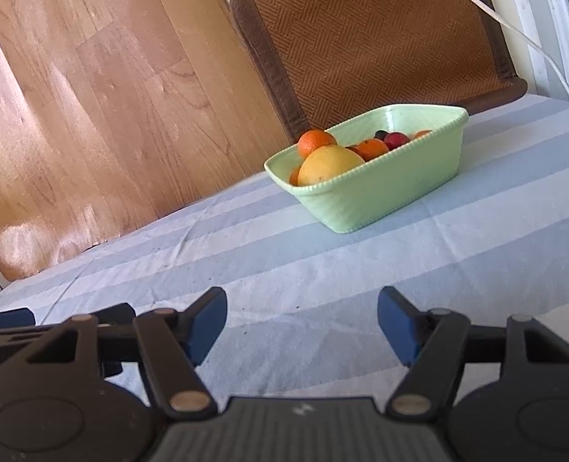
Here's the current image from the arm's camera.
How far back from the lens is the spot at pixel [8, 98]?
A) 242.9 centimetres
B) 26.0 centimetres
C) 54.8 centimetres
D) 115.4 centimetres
C
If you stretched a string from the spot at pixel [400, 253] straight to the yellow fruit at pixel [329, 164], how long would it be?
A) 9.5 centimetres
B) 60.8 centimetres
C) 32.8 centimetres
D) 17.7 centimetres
A
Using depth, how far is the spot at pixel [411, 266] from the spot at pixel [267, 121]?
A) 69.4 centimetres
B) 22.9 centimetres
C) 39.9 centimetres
C
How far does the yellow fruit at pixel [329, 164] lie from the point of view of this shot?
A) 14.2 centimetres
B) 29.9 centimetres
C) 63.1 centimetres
B
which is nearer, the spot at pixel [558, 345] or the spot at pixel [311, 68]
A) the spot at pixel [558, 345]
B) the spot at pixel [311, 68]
A
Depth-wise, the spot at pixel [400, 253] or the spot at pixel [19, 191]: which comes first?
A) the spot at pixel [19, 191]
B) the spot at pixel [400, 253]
B
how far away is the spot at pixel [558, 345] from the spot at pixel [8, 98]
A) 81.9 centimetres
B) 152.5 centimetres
A
